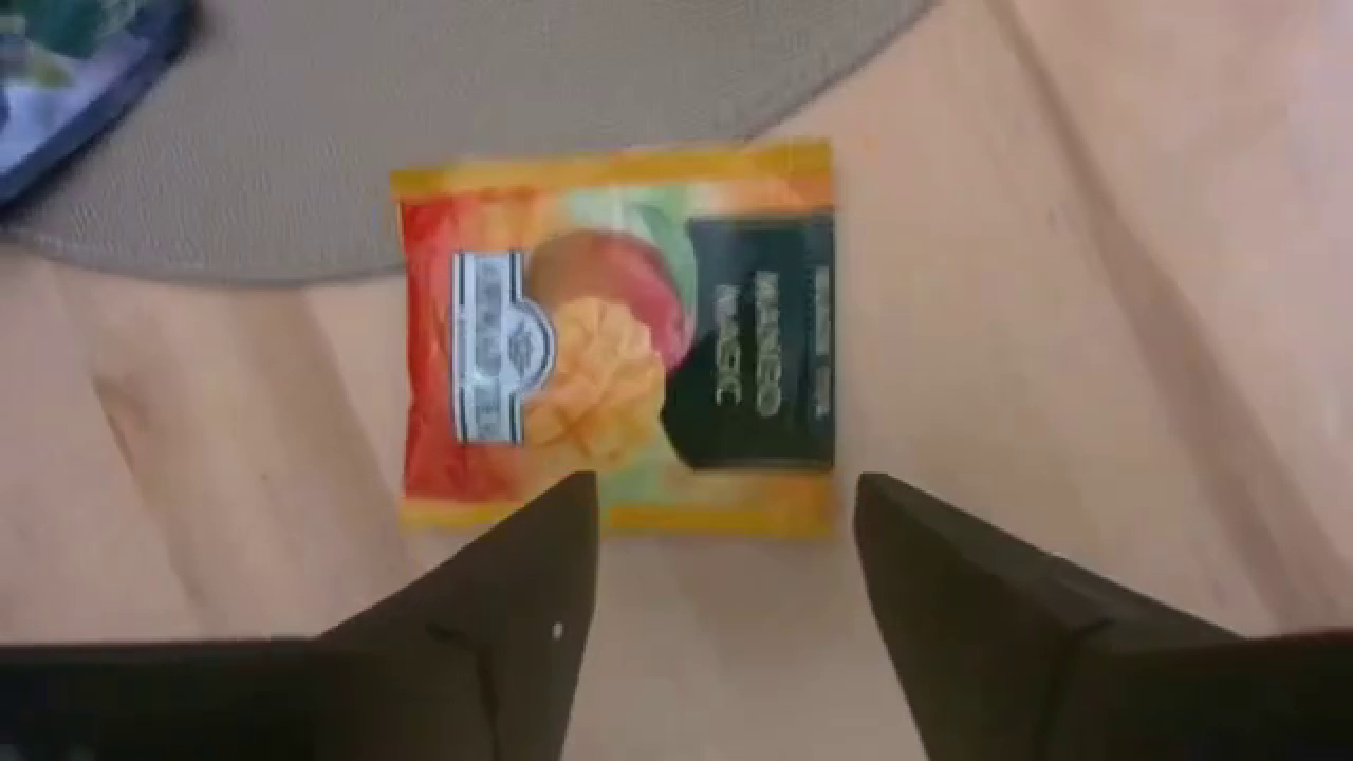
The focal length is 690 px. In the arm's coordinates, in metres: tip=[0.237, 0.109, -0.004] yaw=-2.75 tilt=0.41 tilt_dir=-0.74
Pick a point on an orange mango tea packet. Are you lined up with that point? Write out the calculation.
Orange mango tea packet: at (616, 335)
Spot straight below the gripper: (739, 496)
Offset right in the picture ~ -0.021 m
Offset up in the picture ~ 0.027 m
Picture right, in the arm's axes = (cos(yaw), sin(yaw)) = (cos(-2.75), sin(-2.75)) = (-0.924, -0.382)
Picture up, in the arm's axes = (-sin(yaw), cos(yaw)) = (0.382, -0.924)
Move = offset right * picture right + offset up * picture up = -0.021 * (-0.924, -0.382) + 0.027 * (0.382, -0.924) = (0.030, -0.017) m
Target = tip + move = (0.237, 0.109) + (0.030, -0.017) = (0.267, 0.092) m
Distance to move = sqrt(0.030**2 + (-0.017)**2) = 0.034 m
Lined up (within 0.02 m)? 0.034 >= 0.02, so no
